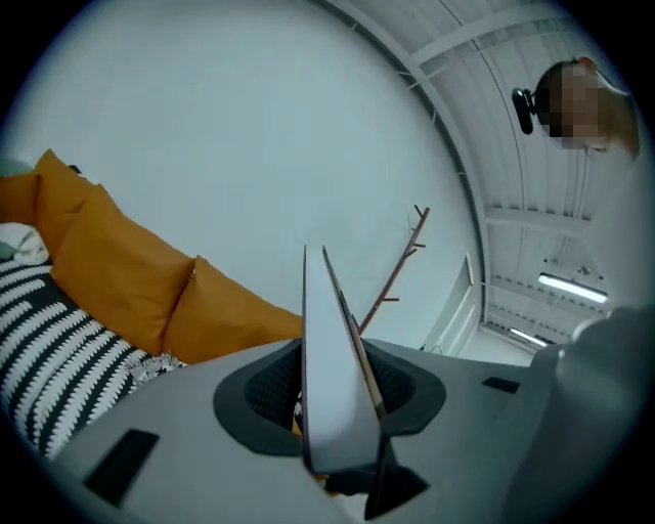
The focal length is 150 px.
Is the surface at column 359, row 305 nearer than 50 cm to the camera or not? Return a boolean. False
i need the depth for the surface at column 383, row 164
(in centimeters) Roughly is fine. I'd estimate 87 cm.
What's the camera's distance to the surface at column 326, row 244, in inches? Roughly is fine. It's about 31 in away.
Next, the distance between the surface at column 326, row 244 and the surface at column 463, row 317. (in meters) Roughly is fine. It comes to 3.41 m.
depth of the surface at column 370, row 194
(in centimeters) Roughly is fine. I'd estimate 87 cm.
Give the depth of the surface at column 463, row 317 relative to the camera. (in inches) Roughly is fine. Close to 95 in.
